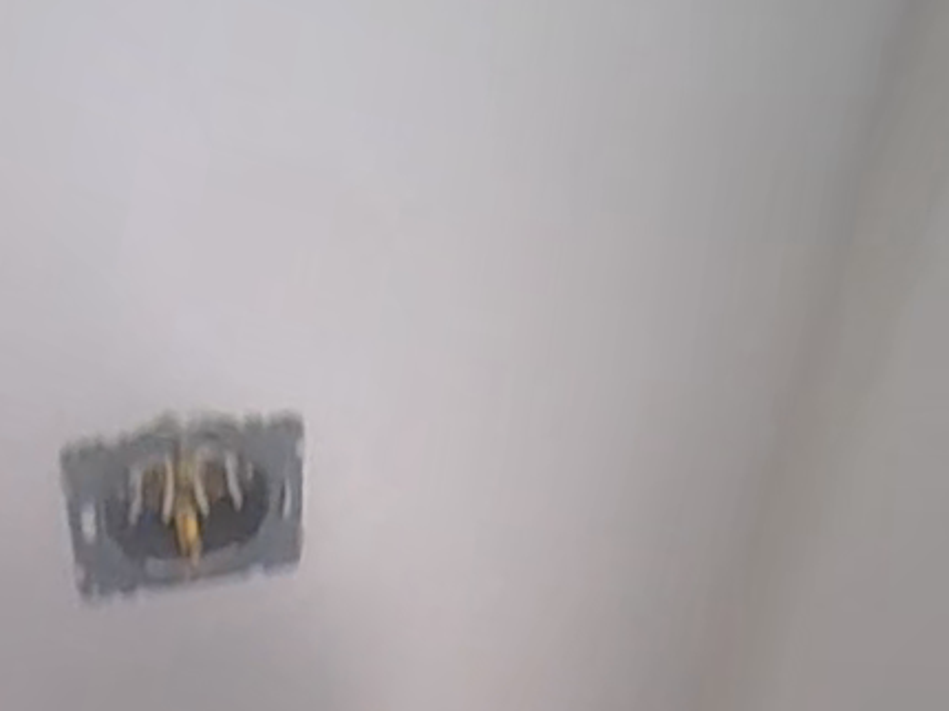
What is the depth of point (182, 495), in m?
0.412
